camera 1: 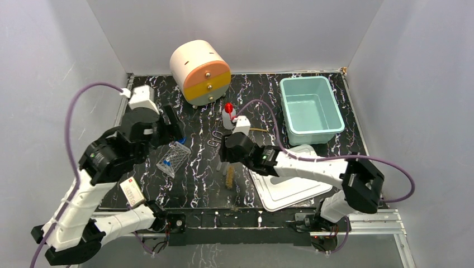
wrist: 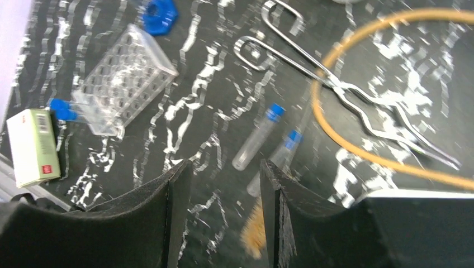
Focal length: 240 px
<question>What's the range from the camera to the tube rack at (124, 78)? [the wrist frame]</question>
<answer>344 millimetres</answer>
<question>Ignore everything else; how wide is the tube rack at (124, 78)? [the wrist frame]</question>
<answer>137 millimetres</answer>
